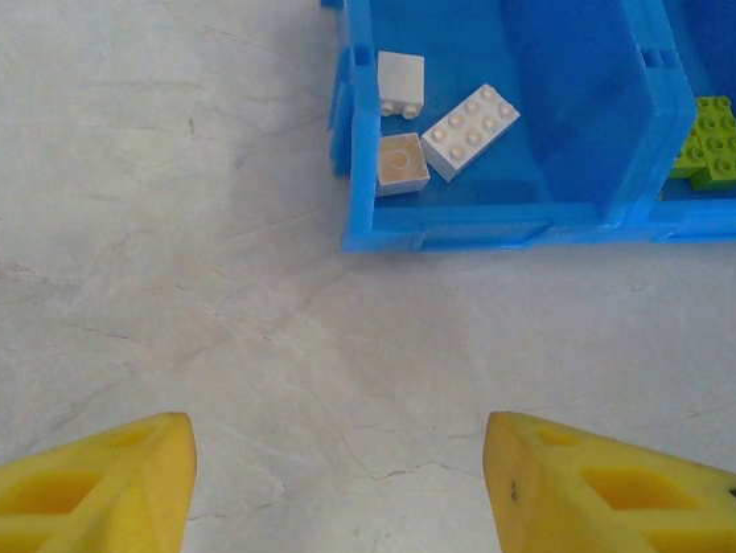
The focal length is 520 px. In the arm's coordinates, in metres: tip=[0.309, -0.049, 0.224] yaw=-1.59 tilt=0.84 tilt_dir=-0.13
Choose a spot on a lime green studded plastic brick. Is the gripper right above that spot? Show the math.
Lime green studded plastic brick: at (728, 170)
Spot straight below the gripper: (293, 447)
Error right in the picture ≈ 0.282 m
Error up in the picture ≈ 0.167 m
Picture right, in the arm's axes = (cos(yaw), sin(yaw)) = (cos(-1.59), sin(-1.59)) = (-0.019, -1.000)
Picture up, in the arm's axes = (-sin(yaw), cos(yaw)) = (1.000, -0.019)
Move = error right × picture right + error up × picture up = 0.282 × (-0.019, -1.000) + 0.167 × (1.000, -0.019) = (0.162, -0.285) m
New position = tip + move = (0.309, -0.049) + (0.162, -0.285) = (0.471, -0.334) m
Length of the move = √(0.162² + (-0.285)²) = 0.328 m
Lined up (within 0.02 m)? 0.328 ≥ 0.02, so no
